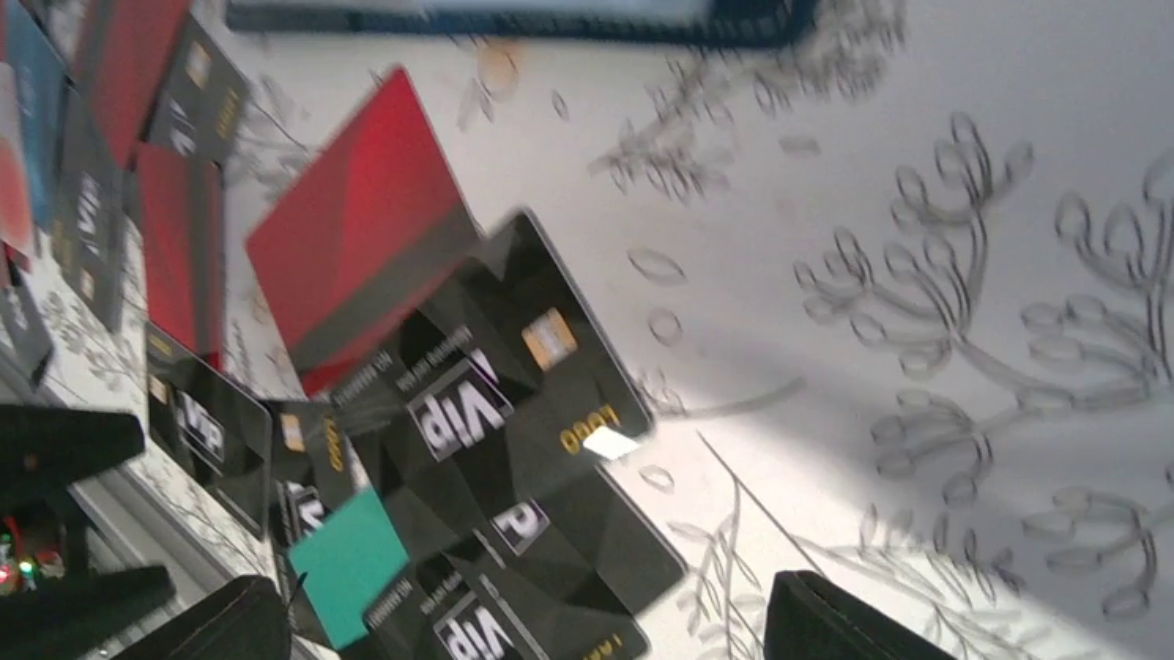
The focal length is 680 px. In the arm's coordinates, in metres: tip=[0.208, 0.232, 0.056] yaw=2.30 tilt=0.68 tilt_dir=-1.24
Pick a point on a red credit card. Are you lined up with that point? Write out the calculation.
Red credit card: at (366, 237)
Going straight down, the gripper lands at: (684, 503)
Gap right in the picture ≈ -0.087 m
Gap up in the picture ≈ 0.052 m
Picture right, in the arm's axes = (cos(yaw), sin(yaw)) = (cos(2.30), sin(2.30)) = (-0.666, 0.746)
Picture up, in the arm's axes = (-sin(yaw), cos(yaw)) = (-0.746, -0.666)
Move = gap right * picture right + gap up * picture up = -0.087 * (-0.666, 0.746) + 0.052 * (-0.746, -0.666) = (0.019, -0.100) m
Target = tip + move = (0.208, 0.232) + (0.019, -0.100) = (0.227, 0.132) m
Distance to move = sqrt(0.019^2 + (-0.100)^2) = 0.102 m
Lined up (within 0.02 m)? 0.102 >= 0.02, so no
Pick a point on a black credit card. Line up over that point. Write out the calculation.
Black credit card: at (87, 207)
Going straight down, the gripper lands at: (684, 503)
Gap right in the picture ≈ -0.256 m
Gap up in the picture ≈ 0.066 m
Picture right, in the arm's axes = (cos(yaw), sin(yaw)) = (cos(2.30), sin(2.30)) = (-0.666, 0.746)
Picture up, in the arm's axes = (-sin(yaw), cos(yaw)) = (-0.746, -0.666)
Move = gap right * picture right + gap up * picture up = -0.256 * (-0.666, 0.746) + 0.066 * (-0.746, -0.666) = (0.121, -0.235) m
Target = tip + move = (0.208, 0.232) + (0.121, -0.235) = (0.329, -0.003) m
Distance to move = sqrt(0.121^2 + (-0.235)^2) = 0.264 m
Lined up before the move (within 0.02 m)? 0.264 >= 0.02, so no
